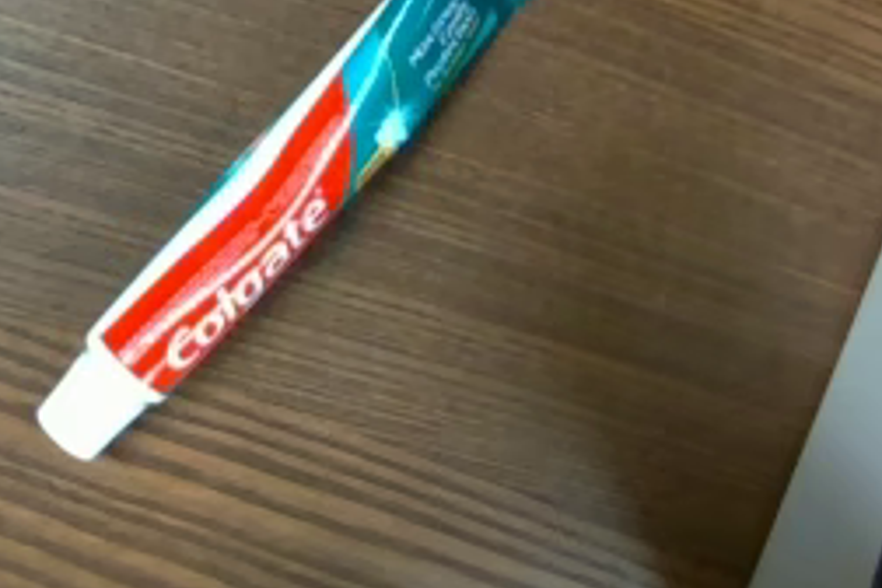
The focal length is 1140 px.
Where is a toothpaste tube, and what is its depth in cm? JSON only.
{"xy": [295, 180], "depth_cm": 23.5}
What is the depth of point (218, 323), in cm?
23.5
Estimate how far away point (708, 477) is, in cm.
27.2
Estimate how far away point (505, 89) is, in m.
0.26
